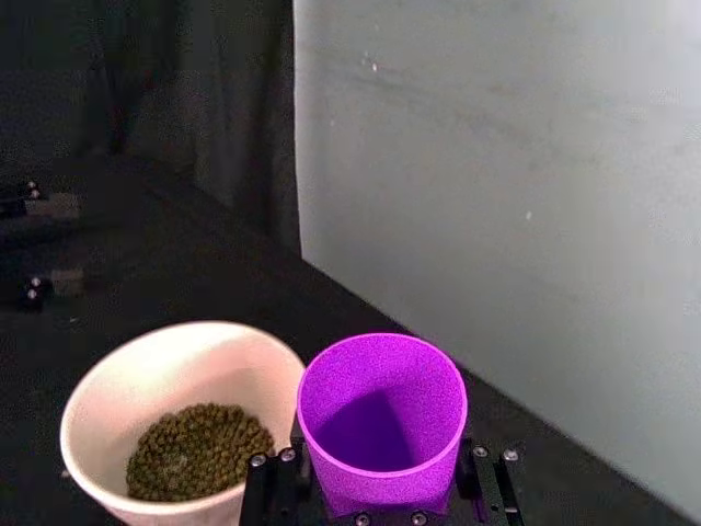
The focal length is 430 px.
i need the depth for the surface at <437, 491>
about 12.2 centimeters
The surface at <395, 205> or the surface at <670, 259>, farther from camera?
the surface at <395, 205>
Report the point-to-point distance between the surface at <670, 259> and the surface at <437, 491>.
about 53.6 centimeters
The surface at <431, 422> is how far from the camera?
about 15.5 centimeters
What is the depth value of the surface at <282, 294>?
about 46.6 centimeters
